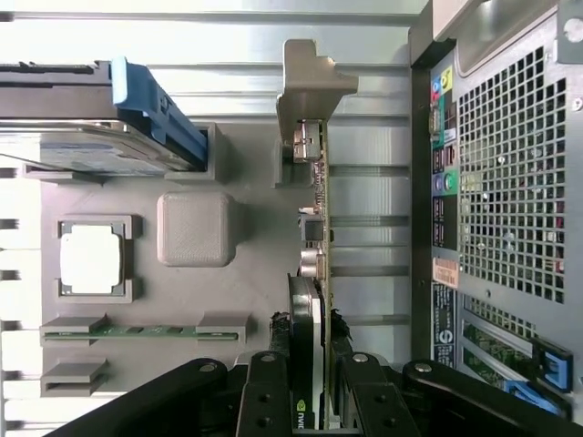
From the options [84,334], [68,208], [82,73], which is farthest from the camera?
[68,208]

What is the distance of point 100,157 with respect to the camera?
19.2cm

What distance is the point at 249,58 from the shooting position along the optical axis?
28.1 cm

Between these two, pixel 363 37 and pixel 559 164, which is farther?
pixel 363 37

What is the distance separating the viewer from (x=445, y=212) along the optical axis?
0.25m

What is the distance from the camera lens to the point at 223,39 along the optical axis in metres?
0.28

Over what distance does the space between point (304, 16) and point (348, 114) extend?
0.276 ft

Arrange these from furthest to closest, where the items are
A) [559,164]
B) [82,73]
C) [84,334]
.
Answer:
[84,334] → [559,164] → [82,73]

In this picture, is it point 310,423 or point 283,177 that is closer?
point 310,423

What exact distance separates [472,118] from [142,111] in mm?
187

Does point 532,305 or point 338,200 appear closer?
point 532,305

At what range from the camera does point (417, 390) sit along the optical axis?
9.7 centimetres

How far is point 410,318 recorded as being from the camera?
27.8 centimetres

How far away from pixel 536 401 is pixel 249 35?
0.965 feet

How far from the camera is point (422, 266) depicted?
271 mm

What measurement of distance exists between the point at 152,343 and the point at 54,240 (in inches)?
4.29

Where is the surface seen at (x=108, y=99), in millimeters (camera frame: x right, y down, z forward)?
(-64, -43, 125)

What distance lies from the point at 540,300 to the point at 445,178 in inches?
4.37

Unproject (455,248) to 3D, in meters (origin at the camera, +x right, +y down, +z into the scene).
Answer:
(0.108, 0.017, 0.235)

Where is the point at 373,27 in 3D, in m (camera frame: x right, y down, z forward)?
(0.066, -0.155, 0.282)

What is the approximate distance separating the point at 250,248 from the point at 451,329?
165 millimetres

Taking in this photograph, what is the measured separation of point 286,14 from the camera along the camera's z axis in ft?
0.92

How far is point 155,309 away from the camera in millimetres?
276
